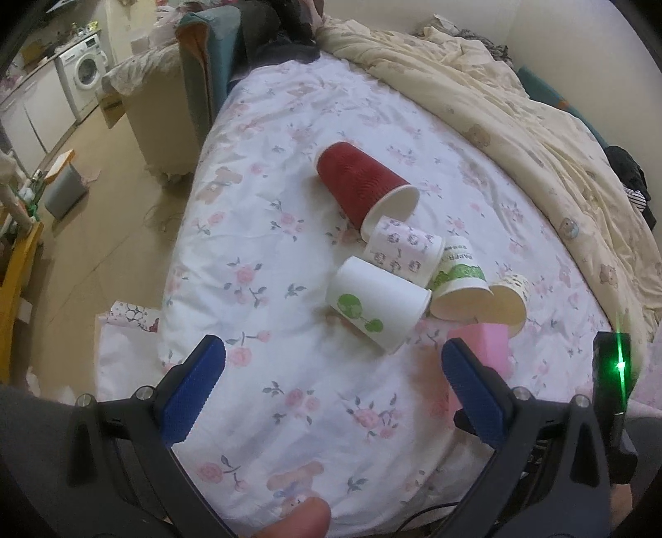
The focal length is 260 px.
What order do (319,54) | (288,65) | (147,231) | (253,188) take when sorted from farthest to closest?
1. (147,231)
2. (319,54)
3. (288,65)
4. (253,188)

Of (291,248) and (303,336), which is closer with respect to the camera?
(303,336)

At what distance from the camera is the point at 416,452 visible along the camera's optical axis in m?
0.188

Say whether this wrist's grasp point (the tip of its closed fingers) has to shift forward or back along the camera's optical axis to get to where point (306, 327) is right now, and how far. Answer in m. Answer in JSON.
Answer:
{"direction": "forward", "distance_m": 0.110}

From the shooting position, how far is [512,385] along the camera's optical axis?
23.3 centimetres

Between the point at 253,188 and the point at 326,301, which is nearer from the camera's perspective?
the point at 326,301

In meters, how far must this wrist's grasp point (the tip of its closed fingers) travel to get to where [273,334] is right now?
0.118

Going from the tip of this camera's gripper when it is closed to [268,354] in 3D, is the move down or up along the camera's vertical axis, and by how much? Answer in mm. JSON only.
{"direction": "down", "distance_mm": 46}

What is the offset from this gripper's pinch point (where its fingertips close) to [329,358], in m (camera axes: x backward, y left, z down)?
(-0.098, 0.003, 0.052)

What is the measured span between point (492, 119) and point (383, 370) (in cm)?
58.7

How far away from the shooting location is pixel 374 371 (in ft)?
0.757

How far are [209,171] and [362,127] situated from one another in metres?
0.286

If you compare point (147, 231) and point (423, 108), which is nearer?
point (423, 108)

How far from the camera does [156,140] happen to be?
632mm

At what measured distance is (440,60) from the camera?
0.790 meters

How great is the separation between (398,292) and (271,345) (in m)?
0.124

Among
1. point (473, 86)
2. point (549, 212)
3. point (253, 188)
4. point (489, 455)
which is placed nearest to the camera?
point (489, 455)

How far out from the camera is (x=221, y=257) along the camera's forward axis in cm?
24.7

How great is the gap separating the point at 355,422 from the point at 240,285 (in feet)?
0.569

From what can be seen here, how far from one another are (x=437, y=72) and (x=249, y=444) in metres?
0.852

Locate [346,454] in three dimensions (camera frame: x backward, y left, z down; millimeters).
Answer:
(-183, -12, 170)

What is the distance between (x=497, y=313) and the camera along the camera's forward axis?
252 millimetres

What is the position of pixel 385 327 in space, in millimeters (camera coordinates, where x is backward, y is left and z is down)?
(-205, -44, 52)

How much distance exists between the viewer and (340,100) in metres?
0.457

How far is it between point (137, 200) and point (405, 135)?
1.049 m

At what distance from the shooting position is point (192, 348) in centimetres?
19.4

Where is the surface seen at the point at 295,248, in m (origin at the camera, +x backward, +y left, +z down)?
(-0.283, 0.041, -0.019)
